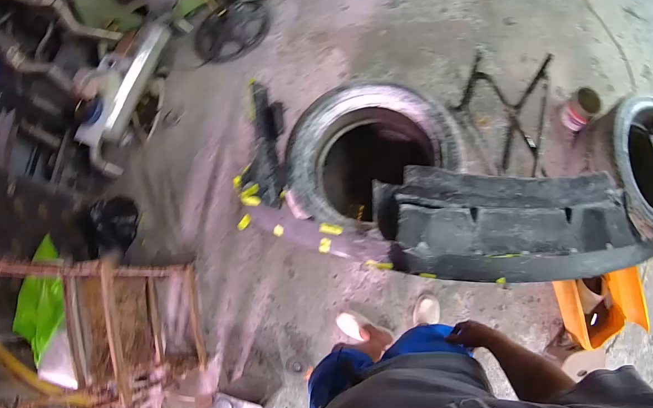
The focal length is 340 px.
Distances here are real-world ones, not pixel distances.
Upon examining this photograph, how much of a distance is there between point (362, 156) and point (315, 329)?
801mm

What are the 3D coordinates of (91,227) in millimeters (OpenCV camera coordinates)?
(-1323, 139, 1587)

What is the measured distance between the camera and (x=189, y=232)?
1.676 m

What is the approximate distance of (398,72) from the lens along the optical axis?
1575mm

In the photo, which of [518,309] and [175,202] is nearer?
[518,309]

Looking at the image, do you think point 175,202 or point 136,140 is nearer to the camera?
point 175,202

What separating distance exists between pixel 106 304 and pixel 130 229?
851mm

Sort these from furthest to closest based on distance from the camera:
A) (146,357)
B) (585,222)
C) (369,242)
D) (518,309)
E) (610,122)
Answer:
(146,357) → (518,309) → (610,122) → (585,222) → (369,242)

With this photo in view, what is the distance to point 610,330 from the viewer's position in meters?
1.116

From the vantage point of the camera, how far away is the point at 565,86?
132.9 cm

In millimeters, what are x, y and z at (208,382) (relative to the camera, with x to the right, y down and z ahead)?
(-613, 921, 1522)

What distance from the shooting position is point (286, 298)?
1511 millimetres

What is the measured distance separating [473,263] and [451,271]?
0.208 feet

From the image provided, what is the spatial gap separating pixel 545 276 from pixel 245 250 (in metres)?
1.255

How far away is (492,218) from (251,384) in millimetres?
1287

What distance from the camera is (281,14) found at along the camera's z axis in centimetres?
177.9

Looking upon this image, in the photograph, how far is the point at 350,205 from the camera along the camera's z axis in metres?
1.472

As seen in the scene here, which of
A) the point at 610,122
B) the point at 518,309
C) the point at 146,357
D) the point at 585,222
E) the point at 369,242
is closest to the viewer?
the point at 369,242

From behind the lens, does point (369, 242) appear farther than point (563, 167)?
No

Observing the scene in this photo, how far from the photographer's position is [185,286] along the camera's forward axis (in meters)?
1.624

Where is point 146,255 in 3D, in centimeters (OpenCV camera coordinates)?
(-102.3, 29.7, 174.3)

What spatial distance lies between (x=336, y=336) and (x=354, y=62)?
4.395ft

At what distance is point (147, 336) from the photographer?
1.562 metres
